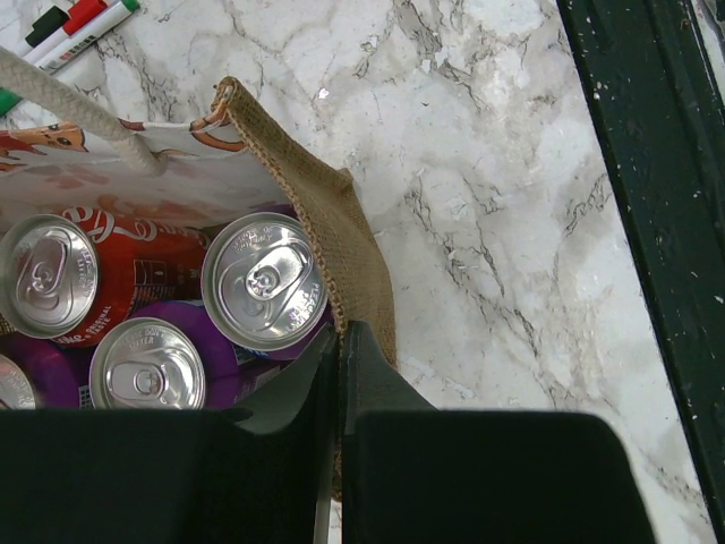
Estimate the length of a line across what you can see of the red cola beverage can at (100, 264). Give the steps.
Actual size: about 6.1 cm
Edge pixels: (87, 346), (109, 213)
Size in the image = sqrt((109 - 87)^2 + (346 - 213)^2) = 135 px
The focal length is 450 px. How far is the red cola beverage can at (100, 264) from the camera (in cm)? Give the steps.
Depth = focal length * actual size / size in the image = 450 * 6.1 / 135 = 20.3 cm
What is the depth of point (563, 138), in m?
0.262
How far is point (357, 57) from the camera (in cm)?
28.4
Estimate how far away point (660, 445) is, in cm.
25.1
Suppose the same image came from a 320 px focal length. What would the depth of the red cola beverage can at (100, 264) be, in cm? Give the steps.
Depth = focal length * actual size / size in the image = 320 * 6.1 / 135 = 14.5 cm
